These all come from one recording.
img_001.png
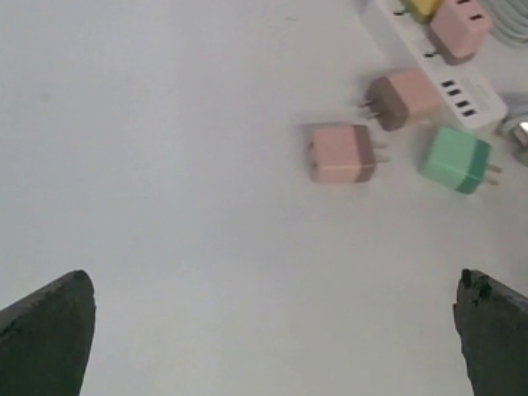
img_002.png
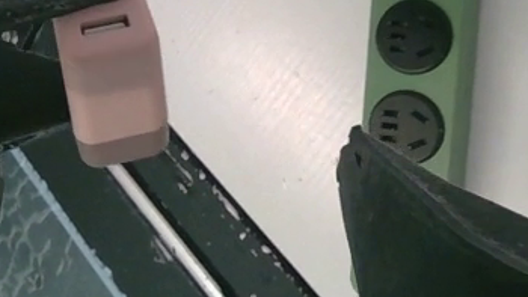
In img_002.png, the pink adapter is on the left.
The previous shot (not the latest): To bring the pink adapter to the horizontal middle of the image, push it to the left.
